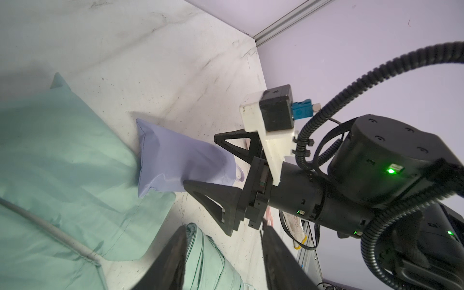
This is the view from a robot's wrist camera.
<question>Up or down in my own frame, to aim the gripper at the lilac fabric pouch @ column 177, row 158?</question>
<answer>Move the gripper down.</answer>
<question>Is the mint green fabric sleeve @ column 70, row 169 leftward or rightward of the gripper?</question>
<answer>left</answer>
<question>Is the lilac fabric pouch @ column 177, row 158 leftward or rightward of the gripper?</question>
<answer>left</answer>
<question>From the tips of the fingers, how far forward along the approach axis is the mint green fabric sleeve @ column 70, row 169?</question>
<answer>6.4 cm from the fingertips.</answer>
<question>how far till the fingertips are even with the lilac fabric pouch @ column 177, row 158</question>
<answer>Close to 11.8 cm.</answer>
